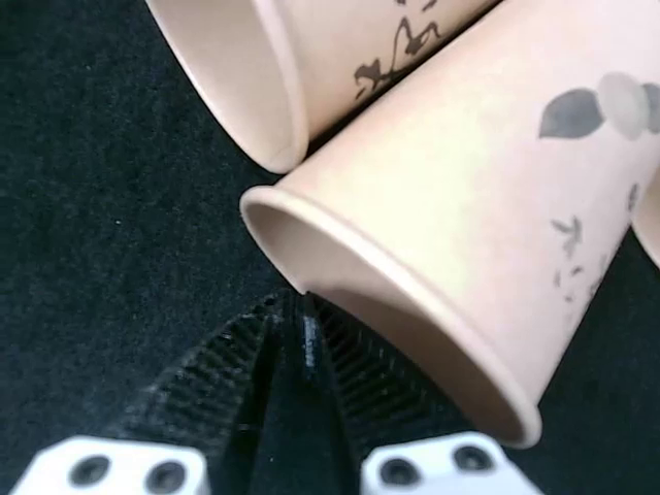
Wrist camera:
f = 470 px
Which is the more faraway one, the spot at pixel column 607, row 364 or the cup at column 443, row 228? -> the spot at pixel column 607, row 364
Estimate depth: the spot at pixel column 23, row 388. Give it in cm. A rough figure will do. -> 13 cm
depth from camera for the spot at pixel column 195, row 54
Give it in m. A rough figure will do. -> 0.13 m
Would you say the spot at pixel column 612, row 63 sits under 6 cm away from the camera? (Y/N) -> N
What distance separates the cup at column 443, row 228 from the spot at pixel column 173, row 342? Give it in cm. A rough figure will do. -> 9 cm
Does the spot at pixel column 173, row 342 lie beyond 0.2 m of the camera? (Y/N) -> N
